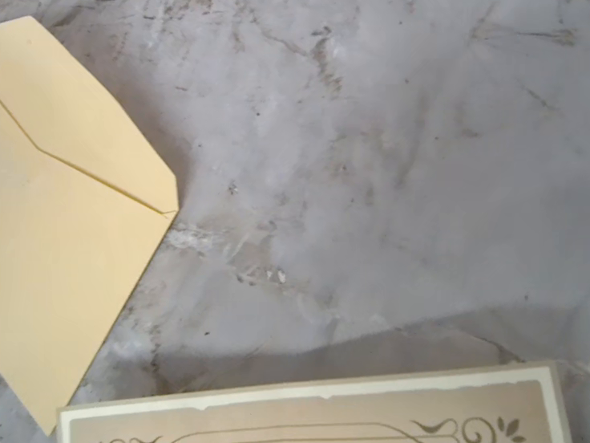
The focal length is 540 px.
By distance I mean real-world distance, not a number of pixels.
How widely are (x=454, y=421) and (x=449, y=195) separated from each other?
7.4 centimetres

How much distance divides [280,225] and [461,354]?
87 millimetres

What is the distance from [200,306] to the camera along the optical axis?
0.239 meters

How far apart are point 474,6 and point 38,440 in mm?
262

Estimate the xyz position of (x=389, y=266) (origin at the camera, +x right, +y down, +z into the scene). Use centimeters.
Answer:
(3.7, 1.6, 20.5)

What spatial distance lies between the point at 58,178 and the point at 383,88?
0.592ft

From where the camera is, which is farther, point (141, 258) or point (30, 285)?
point (30, 285)

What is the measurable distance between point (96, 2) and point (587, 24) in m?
0.269

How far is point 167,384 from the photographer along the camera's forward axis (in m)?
0.238

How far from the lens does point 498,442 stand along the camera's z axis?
163 millimetres

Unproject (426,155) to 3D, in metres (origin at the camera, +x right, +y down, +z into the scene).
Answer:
(0.052, -0.025, 0.209)

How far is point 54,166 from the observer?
299mm

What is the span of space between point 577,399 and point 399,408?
5.6 cm

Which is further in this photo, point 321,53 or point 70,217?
point 70,217

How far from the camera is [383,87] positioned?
0.224 meters

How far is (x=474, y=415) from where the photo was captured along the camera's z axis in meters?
0.167

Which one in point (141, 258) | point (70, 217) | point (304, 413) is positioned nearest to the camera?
point (304, 413)

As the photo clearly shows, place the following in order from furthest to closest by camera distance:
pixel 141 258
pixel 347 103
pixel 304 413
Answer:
pixel 141 258 → pixel 347 103 → pixel 304 413

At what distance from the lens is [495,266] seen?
0.188m

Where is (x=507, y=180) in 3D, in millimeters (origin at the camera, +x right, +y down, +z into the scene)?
(78, -14, 193)

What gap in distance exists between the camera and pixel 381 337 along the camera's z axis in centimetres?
20.2

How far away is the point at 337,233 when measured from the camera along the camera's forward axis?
21.8 cm

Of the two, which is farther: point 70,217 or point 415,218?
point 70,217
